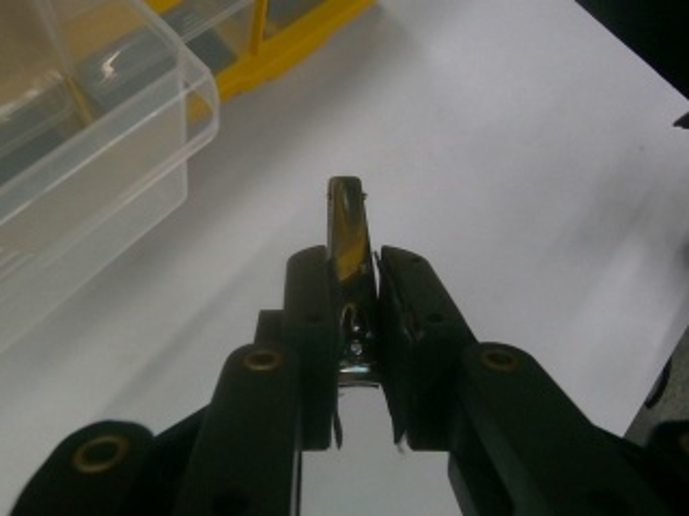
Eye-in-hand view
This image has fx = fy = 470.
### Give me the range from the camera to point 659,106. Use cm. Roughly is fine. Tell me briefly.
The depth of point 659,106 is 43 centimetres.

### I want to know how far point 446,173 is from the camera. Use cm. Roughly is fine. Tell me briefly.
The distance between the lens and point 446,173 is 35 centimetres.

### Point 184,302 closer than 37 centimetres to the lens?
Yes.

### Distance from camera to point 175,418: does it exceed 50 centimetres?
No.

